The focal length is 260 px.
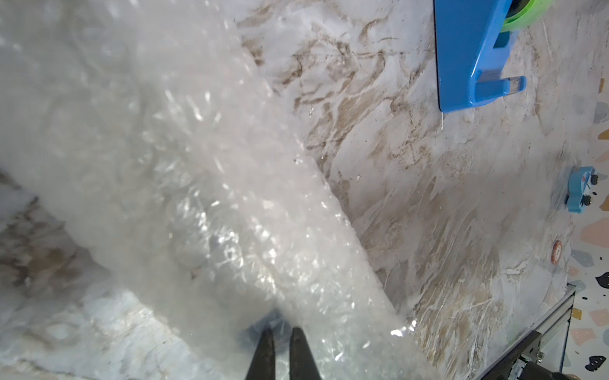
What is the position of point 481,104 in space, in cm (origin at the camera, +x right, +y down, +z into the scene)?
(14.3, -6.6, 22.9)

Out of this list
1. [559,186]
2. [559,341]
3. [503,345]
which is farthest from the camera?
[559,341]

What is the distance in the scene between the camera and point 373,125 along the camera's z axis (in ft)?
0.644

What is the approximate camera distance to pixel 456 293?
1.002ft

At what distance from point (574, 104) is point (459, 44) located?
38.3cm

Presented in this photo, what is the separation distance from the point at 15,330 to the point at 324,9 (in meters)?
0.210

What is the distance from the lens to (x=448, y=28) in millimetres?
217

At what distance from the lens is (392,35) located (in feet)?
0.645

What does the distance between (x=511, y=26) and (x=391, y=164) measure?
0.404ft

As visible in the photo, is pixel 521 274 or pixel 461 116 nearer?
pixel 461 116

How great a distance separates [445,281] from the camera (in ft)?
0.944

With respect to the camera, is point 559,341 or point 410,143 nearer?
point 410,143

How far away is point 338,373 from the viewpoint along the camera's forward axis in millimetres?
117

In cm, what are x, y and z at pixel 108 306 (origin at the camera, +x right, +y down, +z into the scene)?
(-9.0, 5.0, 11.0)

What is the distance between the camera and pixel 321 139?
170 mm

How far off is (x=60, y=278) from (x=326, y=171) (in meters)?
0.145

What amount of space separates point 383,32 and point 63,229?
0.214m

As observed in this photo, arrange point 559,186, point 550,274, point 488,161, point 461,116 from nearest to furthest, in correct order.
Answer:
point 461,116 → point 488,161 → point 559,186 → point 550,274

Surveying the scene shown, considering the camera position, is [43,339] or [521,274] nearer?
[43,339]

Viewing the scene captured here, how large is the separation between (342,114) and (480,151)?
0.198 m

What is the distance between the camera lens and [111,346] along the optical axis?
0.113 meters

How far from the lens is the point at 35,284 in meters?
0.095

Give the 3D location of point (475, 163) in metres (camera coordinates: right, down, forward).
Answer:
(0.178, -0.026, 0.292)
